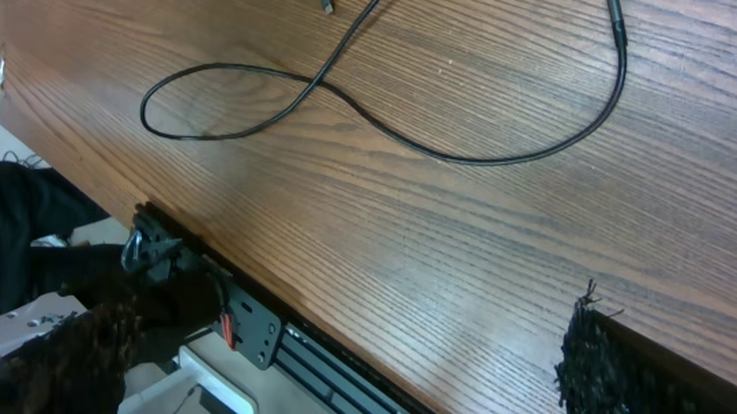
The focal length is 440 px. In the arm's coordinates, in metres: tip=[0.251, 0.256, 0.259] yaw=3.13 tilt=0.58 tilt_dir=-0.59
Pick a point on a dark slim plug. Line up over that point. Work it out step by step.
Dark slim plug: pixel (619, 30)
Going straight down, the gripper lands at: (527, 174)
Error right in the image ≈ 0.053 m
Error up in the image ≈ 0.099 m
Image right, in the arm's axes = (cos(yaw), sin(yaw)) = (cos(3.13), sin(3.13)) = (-1.000, 0.012)
Image up, in the arm's axes = (-sin(yaw), cos(yaw)) = (-0.012, -1.000)
Move = error right · image right + error up · image up = 0.053 · (-1.000, 0.012) + 0.099 · (-0.012, -1.000) = (-0.054, -0.098) m
Goal = tip + move = (0.251, 0.256) + (-0.054, -0.098) = (0.197, 0.158) m
Length of the move = √((-0.054)² + (-0.098)²) = 0.112 m
Lined up already (within 0.02 m)? 0.112 ≥ 0.02, so no
